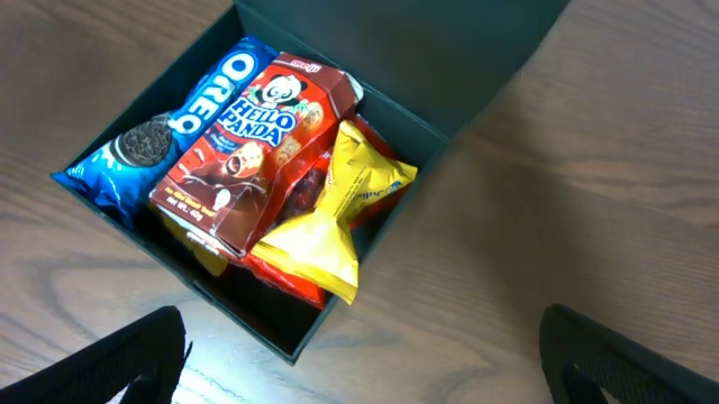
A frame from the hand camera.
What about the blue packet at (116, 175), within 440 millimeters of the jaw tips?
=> Yep.
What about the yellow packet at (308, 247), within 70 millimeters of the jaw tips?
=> Nope.
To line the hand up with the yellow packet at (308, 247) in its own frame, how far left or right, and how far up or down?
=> Left: 28 millimeters; down: 40 millimeters.
